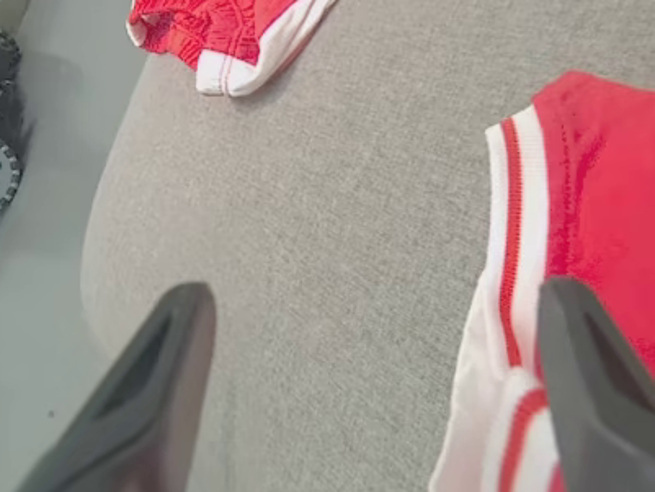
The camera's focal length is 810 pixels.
- please estimate depth for the spot at pixel (x=402, y=113)
- Around 29.3 cm
- Looking at this photo, what's the depth of the spot at pixel (x=412, y=254)?
- Around 26.9 cm
- Kindly provide the distance between the spot at pixel (x=368, y=422) and the spot at pixel (x=286, y=417).
- Around 5.0 cm
- Could you check which is nearer to the camera, the spot at pixel (x=218, y=236) or the spot at pixel (x=286, y=417)?
- The spot at pixel (x=286, y=417)
- For the log: distance between the spot at pixel (x=402, y=113) and the spot at pixel (x=35, y=352)?
- Around 137.0 cm
- Compute the depth difference, the spot at pixel (x=35, y=352) minus the spot at pixel (x=368, y=422).
- Around 124.3 cm
- The spot at pixel (x=116, y=236) is how far from the camera?
- Around 50.5 cm
